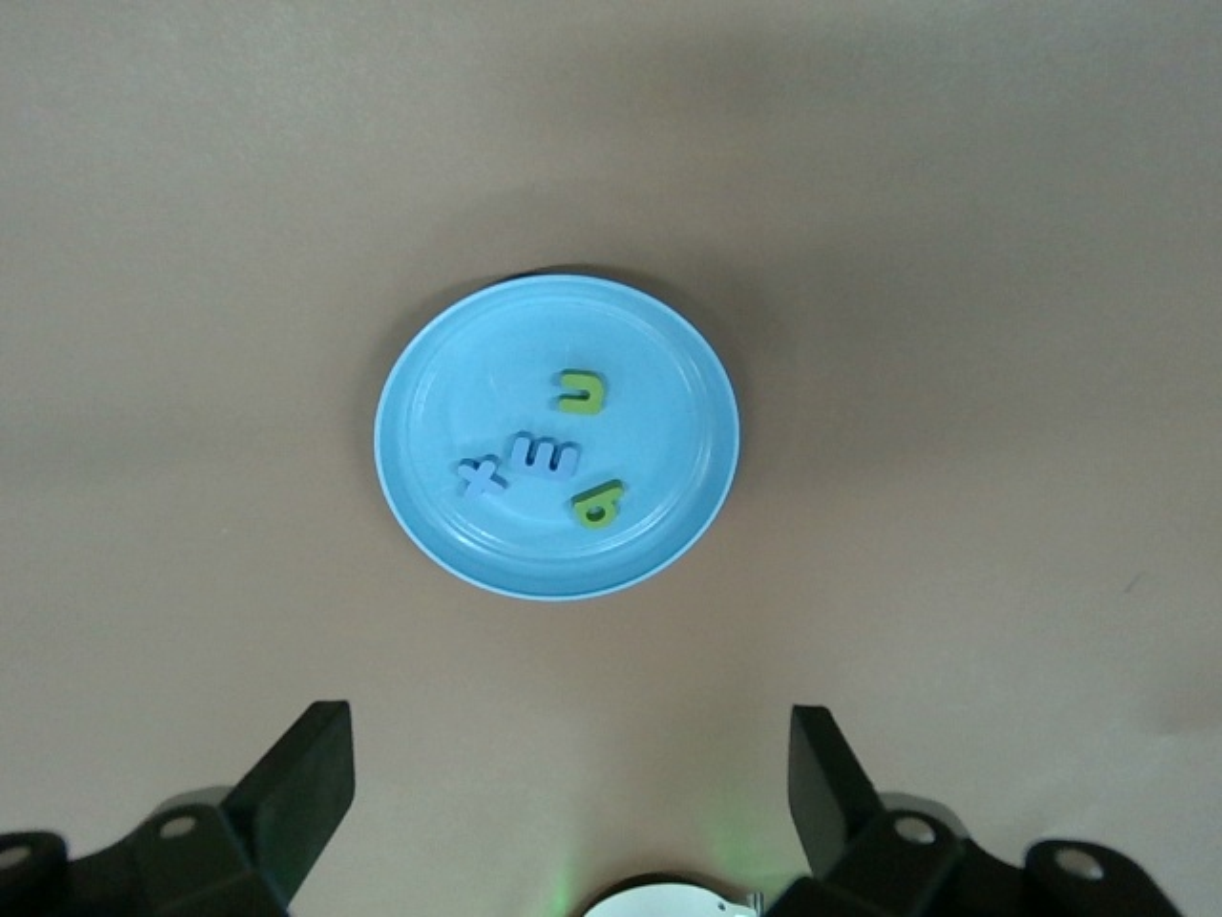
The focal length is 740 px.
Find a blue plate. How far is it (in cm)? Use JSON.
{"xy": [558, 421], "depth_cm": 42.5}
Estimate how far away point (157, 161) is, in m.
0.344
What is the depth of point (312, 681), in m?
0.499
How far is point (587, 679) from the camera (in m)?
0.524
